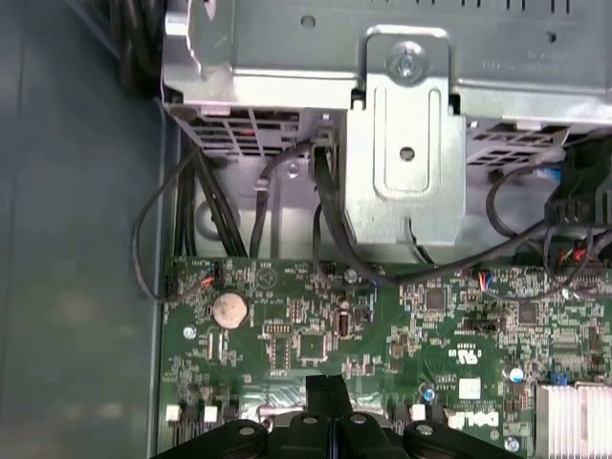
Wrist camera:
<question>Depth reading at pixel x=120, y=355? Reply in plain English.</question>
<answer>Looks like 17.4cm.</answer>
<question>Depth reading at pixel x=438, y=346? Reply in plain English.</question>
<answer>Looks like 22.8cm.</answer>
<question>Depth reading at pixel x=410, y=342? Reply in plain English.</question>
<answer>Looks like 22.8cm.</answer>
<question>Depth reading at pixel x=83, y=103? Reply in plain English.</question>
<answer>Looks like 13.6cm.</answer>
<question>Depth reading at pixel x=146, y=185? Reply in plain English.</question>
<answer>Looks like 19.9cm.</answer>
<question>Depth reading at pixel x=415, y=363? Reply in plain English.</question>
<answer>Looks like 22.7cm.</answer>
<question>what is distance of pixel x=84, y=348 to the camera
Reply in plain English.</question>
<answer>Looks like 14.1cm.</answer>
